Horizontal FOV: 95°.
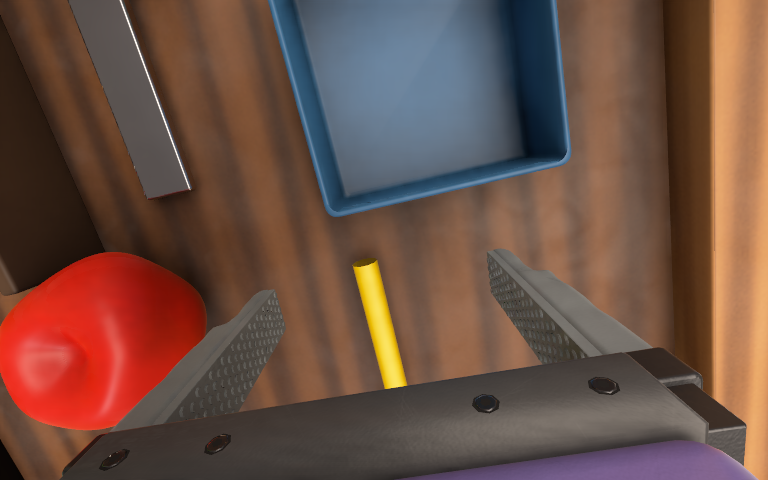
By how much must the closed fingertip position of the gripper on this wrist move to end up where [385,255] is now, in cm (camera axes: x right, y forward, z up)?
(0.1, 4.5, 1.7)

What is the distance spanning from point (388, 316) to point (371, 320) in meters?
0.011

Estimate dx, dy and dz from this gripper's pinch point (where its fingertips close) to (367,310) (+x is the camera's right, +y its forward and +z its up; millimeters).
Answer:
(-10, 40, -18)

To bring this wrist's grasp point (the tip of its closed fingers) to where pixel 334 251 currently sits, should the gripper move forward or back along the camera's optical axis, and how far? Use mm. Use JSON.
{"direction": "forward", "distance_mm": 45}

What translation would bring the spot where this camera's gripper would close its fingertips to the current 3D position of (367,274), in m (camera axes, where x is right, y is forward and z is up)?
(-0.010, 0.032, 0.006)

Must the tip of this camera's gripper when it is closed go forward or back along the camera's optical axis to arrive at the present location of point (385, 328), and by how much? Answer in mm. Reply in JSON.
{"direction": "forward", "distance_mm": 42}

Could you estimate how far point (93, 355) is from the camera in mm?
157

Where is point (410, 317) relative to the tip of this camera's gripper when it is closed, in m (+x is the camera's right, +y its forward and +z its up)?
(0.019, 0.056, -0.026)

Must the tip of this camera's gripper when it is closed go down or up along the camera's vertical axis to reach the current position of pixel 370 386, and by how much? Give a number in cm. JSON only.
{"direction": "down", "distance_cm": 7.9}

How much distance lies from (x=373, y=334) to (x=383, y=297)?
1.03 inches

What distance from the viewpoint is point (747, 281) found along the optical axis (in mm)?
199

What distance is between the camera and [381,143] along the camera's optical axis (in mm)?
208

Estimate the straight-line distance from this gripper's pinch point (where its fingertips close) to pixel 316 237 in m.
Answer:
0.067

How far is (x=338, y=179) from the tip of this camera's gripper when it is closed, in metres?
0.074

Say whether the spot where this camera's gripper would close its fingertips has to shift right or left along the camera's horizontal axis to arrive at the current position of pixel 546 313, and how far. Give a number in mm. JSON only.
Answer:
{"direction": "right", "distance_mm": 51}

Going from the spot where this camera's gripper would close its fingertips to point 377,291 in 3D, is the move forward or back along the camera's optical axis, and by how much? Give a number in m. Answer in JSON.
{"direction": "forward", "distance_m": 0.036}

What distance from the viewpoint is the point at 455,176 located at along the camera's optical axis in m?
0.198

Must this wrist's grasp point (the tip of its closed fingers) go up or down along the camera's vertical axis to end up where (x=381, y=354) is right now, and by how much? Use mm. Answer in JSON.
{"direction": "down", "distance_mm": 48}

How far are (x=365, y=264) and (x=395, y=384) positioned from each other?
0.086 metres

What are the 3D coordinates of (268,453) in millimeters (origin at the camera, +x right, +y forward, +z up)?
(-20, 61, -37)
